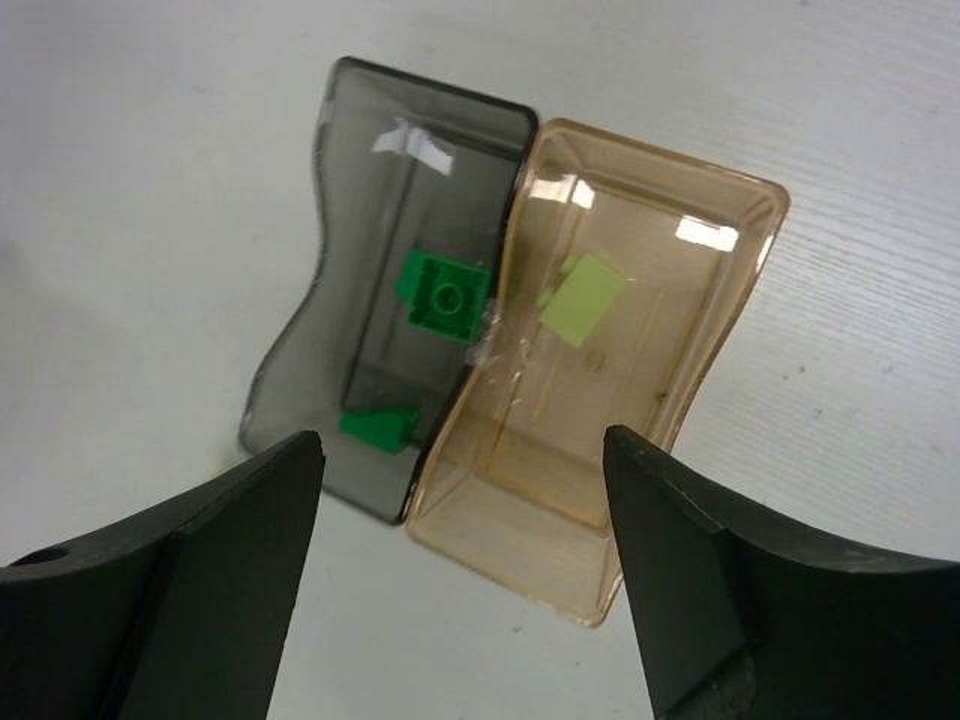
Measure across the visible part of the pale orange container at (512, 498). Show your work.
True span: about 15.8 cm
Edges: (483, 573), (671, 153)
Span in the image = sqrt((671 - 483)^2 + (573 - 153)^2) = 460 px
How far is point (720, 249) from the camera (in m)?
0.240
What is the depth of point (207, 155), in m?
0.307
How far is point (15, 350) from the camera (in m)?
0.368
